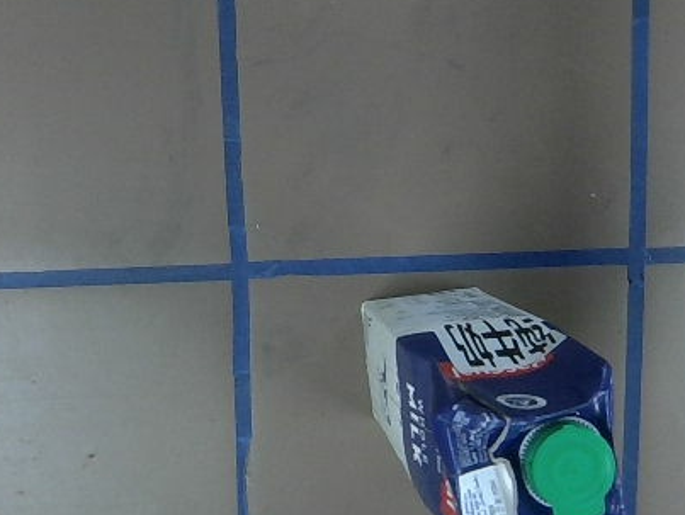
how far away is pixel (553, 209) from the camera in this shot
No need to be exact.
48 cm
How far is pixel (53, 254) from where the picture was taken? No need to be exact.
45 cm
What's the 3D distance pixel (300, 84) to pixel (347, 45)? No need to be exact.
3 cm
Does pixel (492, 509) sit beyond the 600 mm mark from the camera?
no
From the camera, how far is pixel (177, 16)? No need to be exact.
45 cm
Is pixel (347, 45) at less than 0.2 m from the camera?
no
